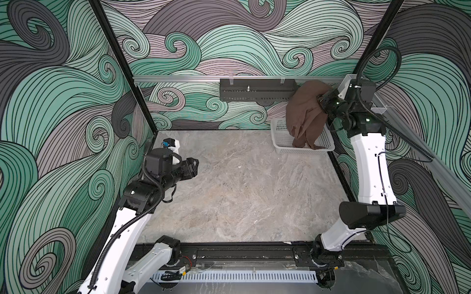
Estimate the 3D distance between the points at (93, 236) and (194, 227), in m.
0.403
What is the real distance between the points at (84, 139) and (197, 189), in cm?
53.9
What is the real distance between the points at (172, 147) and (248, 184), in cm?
54.3
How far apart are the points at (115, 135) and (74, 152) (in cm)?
23.6
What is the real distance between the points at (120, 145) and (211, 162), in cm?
48.7
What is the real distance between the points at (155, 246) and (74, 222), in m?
0.309
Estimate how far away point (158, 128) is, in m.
1.281
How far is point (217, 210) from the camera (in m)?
0.883
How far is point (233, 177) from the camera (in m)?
1.010
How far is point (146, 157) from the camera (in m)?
0.465
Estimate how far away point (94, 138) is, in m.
0.736
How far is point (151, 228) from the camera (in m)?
0.835
